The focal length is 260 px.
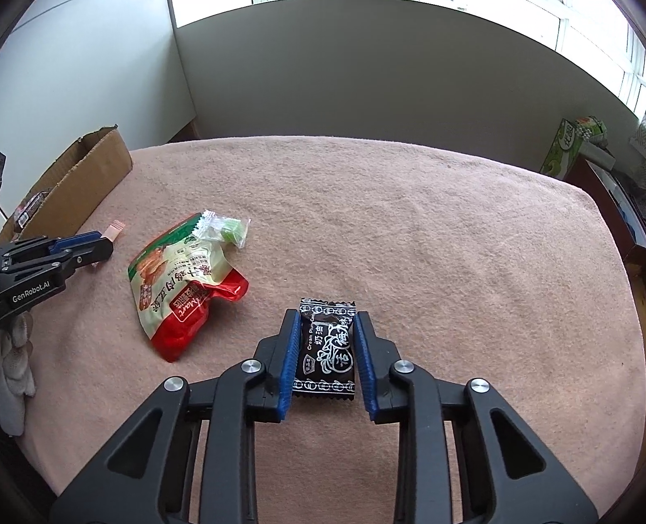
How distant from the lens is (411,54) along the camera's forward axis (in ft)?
1.361

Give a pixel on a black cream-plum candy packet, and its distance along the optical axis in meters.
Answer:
[327,352], 0.103 meters

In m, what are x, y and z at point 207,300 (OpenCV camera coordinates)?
(-0.063, 0.021, 0.128)

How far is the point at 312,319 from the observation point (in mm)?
114

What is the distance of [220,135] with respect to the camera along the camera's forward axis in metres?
0.691

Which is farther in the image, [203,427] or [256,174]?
[256,174]

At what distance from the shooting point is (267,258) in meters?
0.155

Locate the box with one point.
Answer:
(90, 177)

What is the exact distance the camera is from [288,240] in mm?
162

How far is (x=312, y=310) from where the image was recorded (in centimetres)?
11.9

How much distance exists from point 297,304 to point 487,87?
0.679 meters

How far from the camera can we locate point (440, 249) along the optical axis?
15.1 cm

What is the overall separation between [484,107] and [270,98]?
22.39 inches

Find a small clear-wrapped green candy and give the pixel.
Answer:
(229, 231)

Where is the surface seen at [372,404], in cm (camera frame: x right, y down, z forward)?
(1.4, 4.2, 6.6)

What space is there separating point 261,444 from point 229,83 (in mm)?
762

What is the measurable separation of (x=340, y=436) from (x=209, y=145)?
0.948ft

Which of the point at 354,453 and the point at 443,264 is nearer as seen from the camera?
the point at 354,453

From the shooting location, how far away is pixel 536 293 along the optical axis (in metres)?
0.126

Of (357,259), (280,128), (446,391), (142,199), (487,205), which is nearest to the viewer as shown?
(446,391)
